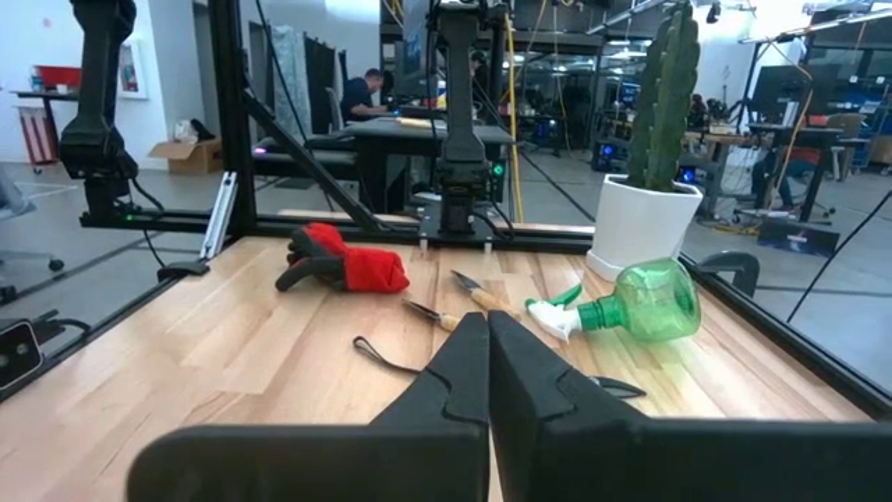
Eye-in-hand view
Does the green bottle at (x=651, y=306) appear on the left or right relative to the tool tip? Right!
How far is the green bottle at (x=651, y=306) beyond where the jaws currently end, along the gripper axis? Close to 31.8 centimetres.
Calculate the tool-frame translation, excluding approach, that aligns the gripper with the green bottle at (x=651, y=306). The gripper should go 20.4 centimetres right and 15.8 centimetres down.
